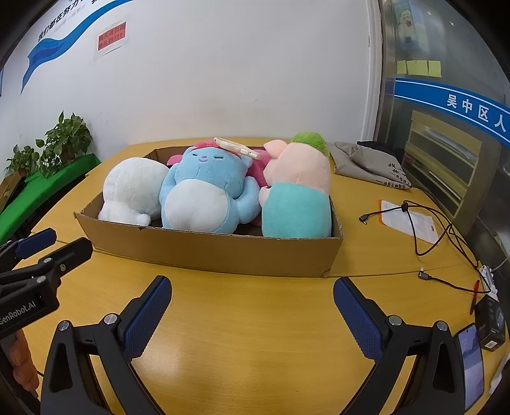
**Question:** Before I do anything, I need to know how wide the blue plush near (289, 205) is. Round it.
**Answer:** 9 cm

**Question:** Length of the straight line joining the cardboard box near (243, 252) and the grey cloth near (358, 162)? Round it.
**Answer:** 55 cm

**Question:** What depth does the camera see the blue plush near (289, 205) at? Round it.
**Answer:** 24 cm

